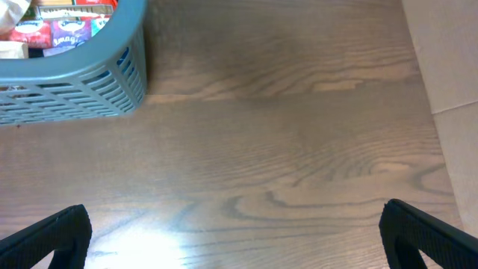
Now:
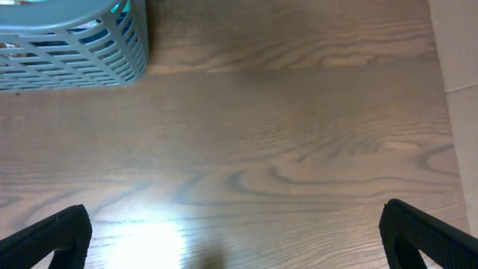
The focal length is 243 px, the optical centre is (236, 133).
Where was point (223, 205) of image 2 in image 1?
[221, 232]
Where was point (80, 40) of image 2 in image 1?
[83, 81]
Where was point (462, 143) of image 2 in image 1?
[453, 162]
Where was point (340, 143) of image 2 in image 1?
[335, 165]
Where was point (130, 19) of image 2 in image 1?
[130, 59]
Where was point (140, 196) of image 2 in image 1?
[138, 224]
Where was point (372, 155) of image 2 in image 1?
[366, 176]
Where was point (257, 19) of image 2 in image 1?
[249, 50]
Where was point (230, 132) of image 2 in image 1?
[226, 158]
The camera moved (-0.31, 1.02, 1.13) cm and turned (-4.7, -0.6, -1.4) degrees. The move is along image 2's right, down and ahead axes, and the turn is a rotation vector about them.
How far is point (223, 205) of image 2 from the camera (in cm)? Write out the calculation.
Same point in image 1: (221, 232)
Lens distortion: small
With the camera's turn undone = (221, 232) rotated by (4.7, 0.6, 1.4) degrees = (222, 209)
Disparity in y = 209 - 205 = 4 px, too small to triangulate
Depth by eye: about 41.8 cm
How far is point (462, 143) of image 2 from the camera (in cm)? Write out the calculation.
Same point in image 1: (453, 162)
Lens distortion: small
With the camera's turn undone = (453, 162) rotated by (4.7, 0.6, 1.4) degrees = (455, 147)
Disparity in x = 455 - 462 = -7 px, too small to triangulate
Depth by eye: about 48.2 cm
